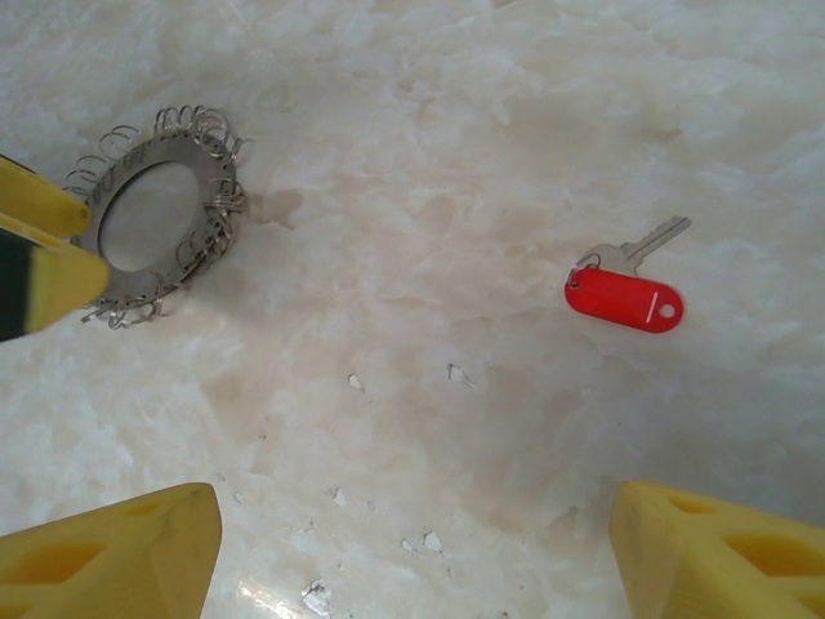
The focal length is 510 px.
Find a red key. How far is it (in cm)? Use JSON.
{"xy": [649, 306], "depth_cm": 21.3}
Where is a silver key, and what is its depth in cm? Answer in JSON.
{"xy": [623, 258], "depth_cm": 22.9}
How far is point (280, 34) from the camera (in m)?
0.372
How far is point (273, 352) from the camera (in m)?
0.273
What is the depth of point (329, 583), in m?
0.221
